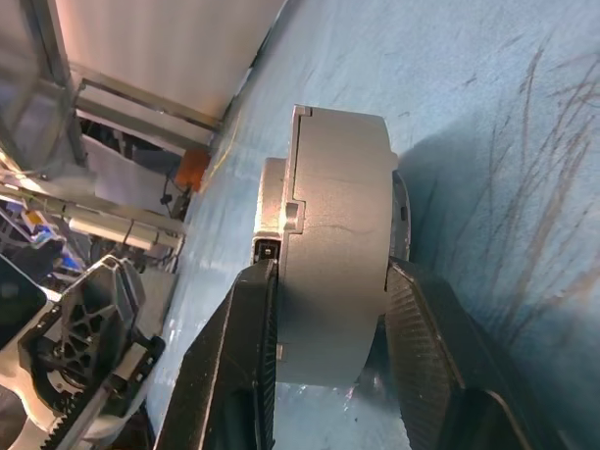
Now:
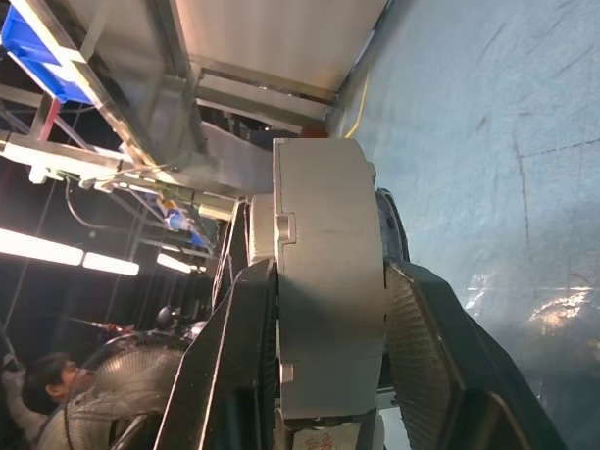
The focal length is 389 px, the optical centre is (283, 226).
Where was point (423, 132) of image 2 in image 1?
[267, 149]
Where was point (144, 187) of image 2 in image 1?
[4, 195]
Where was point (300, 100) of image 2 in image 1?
[186, 124]
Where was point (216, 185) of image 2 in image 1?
[93, 199]
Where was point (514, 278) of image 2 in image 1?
hidden
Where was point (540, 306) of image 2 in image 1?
hidden
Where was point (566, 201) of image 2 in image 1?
hidden
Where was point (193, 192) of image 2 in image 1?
[65, 204]
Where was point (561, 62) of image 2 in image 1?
[336, 92]
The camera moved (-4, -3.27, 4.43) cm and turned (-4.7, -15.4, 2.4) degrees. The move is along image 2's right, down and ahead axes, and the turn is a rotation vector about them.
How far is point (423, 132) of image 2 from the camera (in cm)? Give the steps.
In image 1: (267, 149)
Lens distortion: small
Without the rotation = (267, 149) rotated by (4.7, 15.4, -2.4) degrees = (370, 111)
Disparity in x = 370 − 423 = -53 px
Pixels from centre = 370 − 283 = 87 px
Depth = (focal length × move right − pixels from centre × move ahead) / disparity = (389 × (-4) − 87 × 4.43) / (-53) = (-1556 − 385.41) / (-53) = -1941.41 / (-53) = 36.6 cm
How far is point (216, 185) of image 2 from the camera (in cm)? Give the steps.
In image 1: (93, 199)
Lens distortion: small
Without the rotation = (93, 199) rotated by (4.7, 15.4, -2.4) degrees = (208, 176)
Disparity in y = 176 − 185 = -9 px, too small to triangulate
Depth ≈ 104.9 cm
